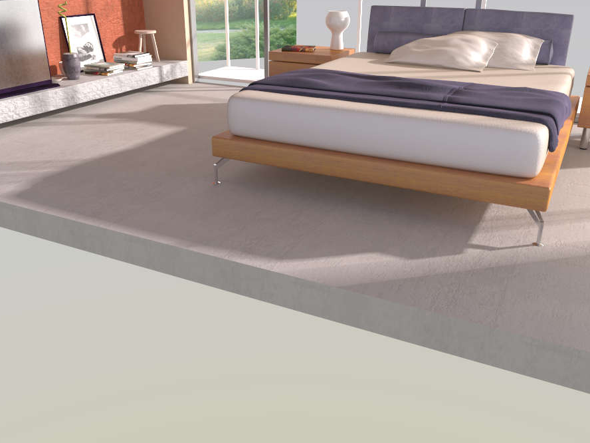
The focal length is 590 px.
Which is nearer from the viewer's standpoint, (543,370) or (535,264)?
(543,370)

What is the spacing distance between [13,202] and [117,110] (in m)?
2.37

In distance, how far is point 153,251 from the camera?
3.02 meters

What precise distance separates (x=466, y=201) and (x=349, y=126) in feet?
2.84

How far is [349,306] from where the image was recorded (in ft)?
8.46

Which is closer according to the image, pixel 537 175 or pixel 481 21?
pixel 537 175

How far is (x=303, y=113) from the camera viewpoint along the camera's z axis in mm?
3347

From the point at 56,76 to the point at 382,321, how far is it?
182 inches

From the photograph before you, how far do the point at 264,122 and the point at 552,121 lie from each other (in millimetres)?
1568

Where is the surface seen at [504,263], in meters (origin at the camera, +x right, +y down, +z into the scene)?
(0.99, 0.20, 2.79)

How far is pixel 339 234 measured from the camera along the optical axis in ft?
10.1

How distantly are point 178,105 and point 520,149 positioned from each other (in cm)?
381

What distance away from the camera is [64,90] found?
528 cm

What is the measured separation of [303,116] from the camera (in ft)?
11.0

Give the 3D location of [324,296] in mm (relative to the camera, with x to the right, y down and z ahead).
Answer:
(131, 331, 2621)

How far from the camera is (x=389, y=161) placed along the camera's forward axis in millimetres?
3201

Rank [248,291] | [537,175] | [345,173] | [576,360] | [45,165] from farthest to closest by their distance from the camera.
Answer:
[45,165] > [345,173] > [537,175] > [248,291] > [576,360]

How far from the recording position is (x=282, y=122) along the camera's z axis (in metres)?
3.43

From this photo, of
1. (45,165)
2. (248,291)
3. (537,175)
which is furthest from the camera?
(45,165)

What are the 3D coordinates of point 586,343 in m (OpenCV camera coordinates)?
(1.08, 0.45, 2.21)

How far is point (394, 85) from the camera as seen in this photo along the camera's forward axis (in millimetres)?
3597

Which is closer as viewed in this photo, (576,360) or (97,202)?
(576,360)

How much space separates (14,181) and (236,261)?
1886 millimetres
